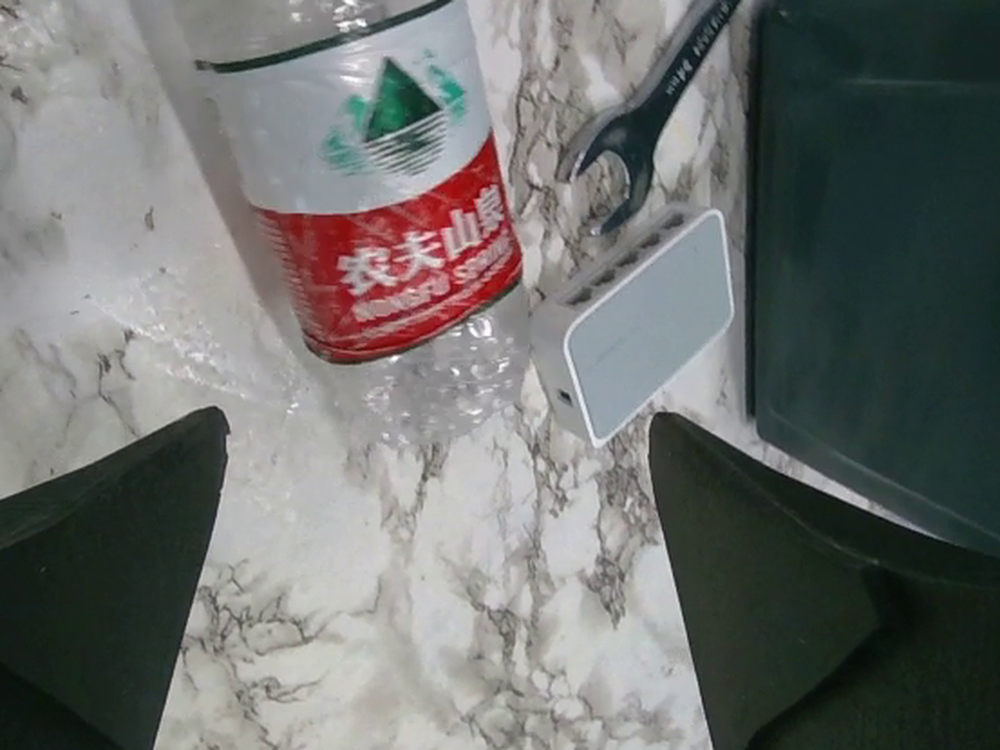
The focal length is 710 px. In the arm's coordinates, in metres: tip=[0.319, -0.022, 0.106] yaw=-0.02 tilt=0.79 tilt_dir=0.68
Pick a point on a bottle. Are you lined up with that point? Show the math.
Bottle: at (331, 49)
Spot straight below the gripper: (301, 335)
Offset right in the picture ≈ 0.003 m
Offset up in the picture ≈ 0.074 m
Picture right, in the arm's axes = (cos(yaw), sin(yaw)) = (cos(-0.02), sin(-0.02)) = (1.000, -0.020)
Picture up, in the arm's axes = (-sin(yaw), cos(yaw)) = (0.020, 1.000)
Move = offset right · picture right + offset up · picture up = 0.003 · (1.000, -0.020) + 0.074 · (0.020, 1.000) = (0.004, 0.074) m
Goal = tip + move = (0.319, -0.022) + (0.004, 0.074) = (0.323, 0.052) m
Distance to move = √(0.004² + 0.074²) = 0.074 m
Lined up (within 0.02 m)? 0.074 ≥ 0.02, so no
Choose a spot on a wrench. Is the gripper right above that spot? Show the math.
Wrench: at (626, 131)
Spot straight below the gripper: (301, 335)
Offset right in the picture ≈ 0.153 m
Offset up in the picture ≈ 0.042 m
Picture right, in the arm's axes = (cos(yaw), sin(yaw)) = (cos(-0.02), sin(-0.02)) = (1.000, -0.020)
Picture up, in the arm's axes = (-sin(yaw), cos(yaw)) = (0.020, 1.000)
Move = offset right · picture right + offset up · picture up = 0.153 · (1.000, -0.020) + 0.042 · (0.020, 1.000) = (0.154, 0.039) m
Goal = tip + move = (0.319, -0.022) + (0.154, 0.039) = (0.473, 0.017) m
Distance to move = √(0.154² + 0.039²) = 0.159 m
Lined up (within 0.02 m)? 0.159 ≥ 0.02, so no
